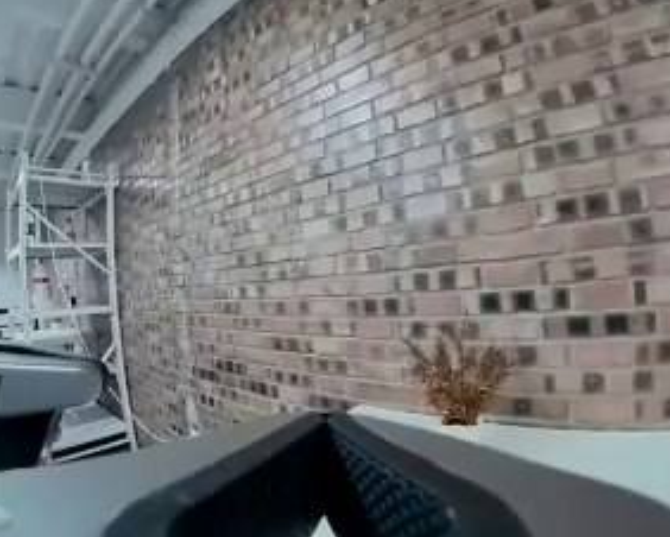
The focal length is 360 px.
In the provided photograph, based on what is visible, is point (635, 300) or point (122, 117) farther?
point (122, 117)

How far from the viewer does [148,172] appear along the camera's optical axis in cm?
185.7

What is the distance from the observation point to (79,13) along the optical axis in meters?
1.332

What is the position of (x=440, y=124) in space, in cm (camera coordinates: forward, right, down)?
(81.6, 26.0, -34.9)

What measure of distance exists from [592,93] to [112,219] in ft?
8.409

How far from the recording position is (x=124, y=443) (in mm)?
2089

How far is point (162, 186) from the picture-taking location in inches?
68.26

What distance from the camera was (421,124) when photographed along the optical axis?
2.784ft

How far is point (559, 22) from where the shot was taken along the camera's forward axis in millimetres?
612

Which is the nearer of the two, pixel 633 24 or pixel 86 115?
pixel 633 24

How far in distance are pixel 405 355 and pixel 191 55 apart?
170.4 centimetres

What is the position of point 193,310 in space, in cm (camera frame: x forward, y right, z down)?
(156.3, -64.1, 19.4)

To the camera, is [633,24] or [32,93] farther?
[32,93]

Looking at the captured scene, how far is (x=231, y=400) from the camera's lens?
1.414m

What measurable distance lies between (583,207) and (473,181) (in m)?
0.245

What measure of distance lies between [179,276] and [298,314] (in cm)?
80.0

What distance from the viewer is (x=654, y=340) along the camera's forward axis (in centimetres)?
56.0
